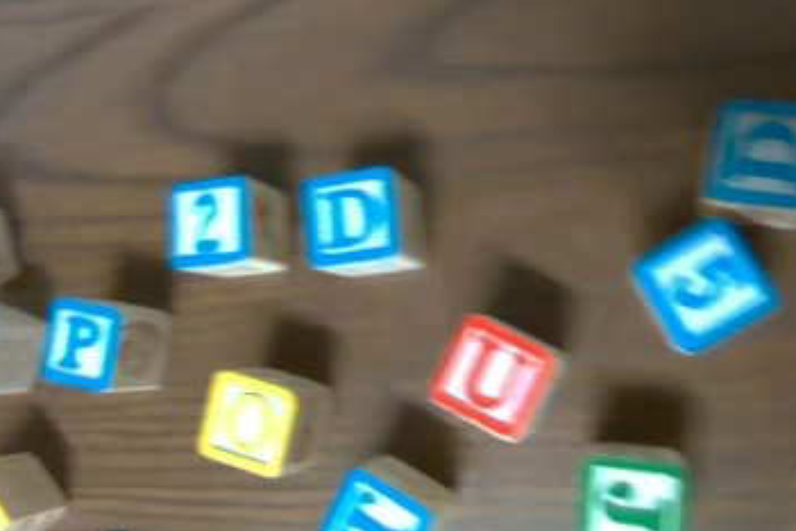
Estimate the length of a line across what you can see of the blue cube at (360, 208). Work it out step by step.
Real size ≈ 3.3 cm
Edges: (357, 172), (367, 273)
Size in the image = sqrt((367 - 357)^2 + (273 - 172)^2) = 101 px
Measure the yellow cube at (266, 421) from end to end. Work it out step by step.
Real size ≈ 3.9 cm
Edges: (207, 407), (319, 435)
Size in the image = sqrt((319 - 207)^2 + (435 - 407)^2) = 115 px
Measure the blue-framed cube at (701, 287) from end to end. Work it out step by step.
Real size ≈ 3.2 cm
Edges: (654, 317), (753, 256)
Size in the image = sqrt((753 - 654)^2 + (317 - 256)^2) = 116 px
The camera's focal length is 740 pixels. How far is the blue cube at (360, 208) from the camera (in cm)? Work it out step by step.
Depth = focal length * real size / size in the image = 740 * 3.3 / 101 = 24.2 cm
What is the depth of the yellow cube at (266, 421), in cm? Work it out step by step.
Depth = focal length * real size / size in the image = 740 * 3.9 / 115 = 25.1 cm
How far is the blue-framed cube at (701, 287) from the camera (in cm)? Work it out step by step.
Depth = focal length * real size / size in the image = 740 * 3.2 / 116 = 20.4 cm
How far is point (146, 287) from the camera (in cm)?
29.1
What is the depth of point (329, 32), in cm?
27.7
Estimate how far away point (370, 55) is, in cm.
27.3
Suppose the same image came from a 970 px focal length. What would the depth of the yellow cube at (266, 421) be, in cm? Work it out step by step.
Depth = focal length * real size / size in the image = 970 * 3.9 / 115 = 32.9 cm
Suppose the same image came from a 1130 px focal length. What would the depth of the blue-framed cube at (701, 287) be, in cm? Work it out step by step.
Depth = focal length * real size / size in the image = 1130 * 3.2 / 116 = 31.2 cm
